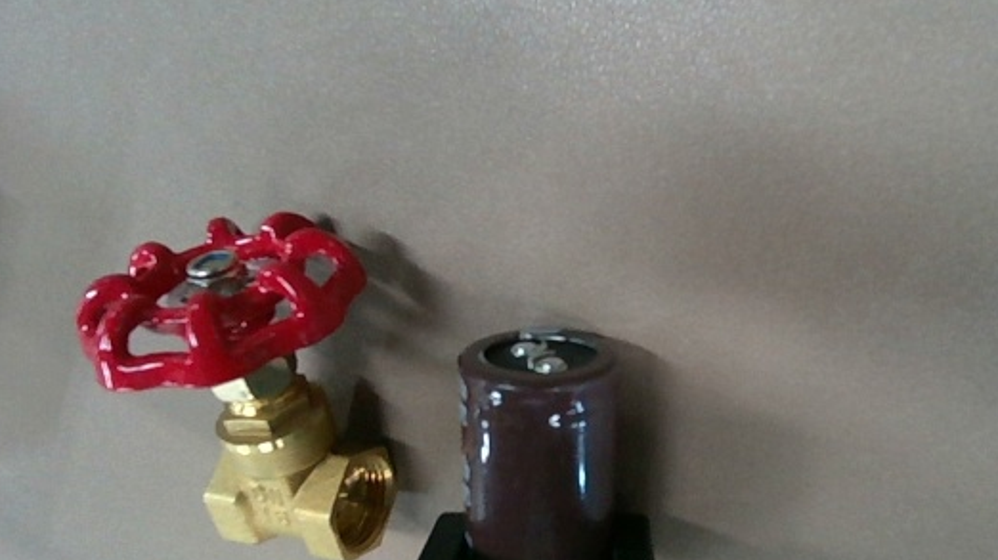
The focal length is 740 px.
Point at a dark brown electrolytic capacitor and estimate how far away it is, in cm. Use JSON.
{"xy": [536, 388], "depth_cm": 12.7}
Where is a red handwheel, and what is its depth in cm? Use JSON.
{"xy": [218, 293], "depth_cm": 13.3}
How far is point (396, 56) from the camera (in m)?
0.148
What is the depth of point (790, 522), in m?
0.148
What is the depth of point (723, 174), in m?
0.134
